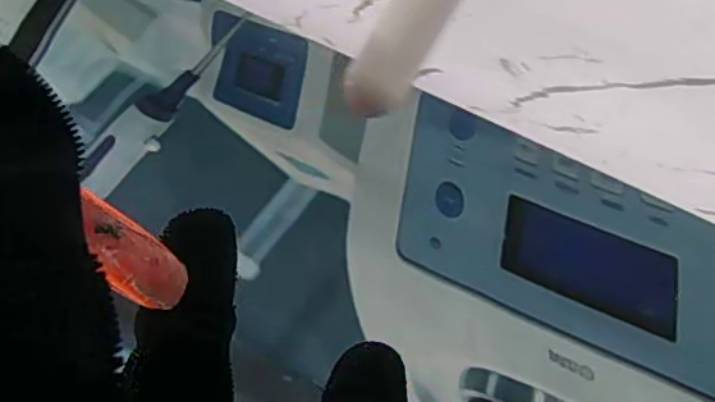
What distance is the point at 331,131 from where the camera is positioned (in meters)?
0.596

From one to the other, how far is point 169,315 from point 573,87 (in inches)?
8.16

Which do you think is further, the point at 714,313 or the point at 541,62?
the point at 714,313

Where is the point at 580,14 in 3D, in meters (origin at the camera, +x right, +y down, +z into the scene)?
(0.073, -0.062, 0.237)

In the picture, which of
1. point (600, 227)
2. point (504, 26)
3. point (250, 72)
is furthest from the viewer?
point (250, 72)

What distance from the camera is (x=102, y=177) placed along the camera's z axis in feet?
2.002

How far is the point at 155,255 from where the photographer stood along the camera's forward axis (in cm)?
12.5

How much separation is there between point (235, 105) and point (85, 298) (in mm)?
567

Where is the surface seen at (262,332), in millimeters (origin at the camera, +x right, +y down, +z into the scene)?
(-72, 99, 523)

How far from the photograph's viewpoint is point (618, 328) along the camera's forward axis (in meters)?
0.503

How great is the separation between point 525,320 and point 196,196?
283mm

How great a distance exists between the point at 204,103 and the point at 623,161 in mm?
412

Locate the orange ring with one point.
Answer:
(128, 250)

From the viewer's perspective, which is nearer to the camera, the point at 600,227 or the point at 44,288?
the point at 44,288

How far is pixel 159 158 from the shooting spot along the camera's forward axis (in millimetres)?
610

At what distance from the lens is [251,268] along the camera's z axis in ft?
1.799

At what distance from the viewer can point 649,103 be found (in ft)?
0.859

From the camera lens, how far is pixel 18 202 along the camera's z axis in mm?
71
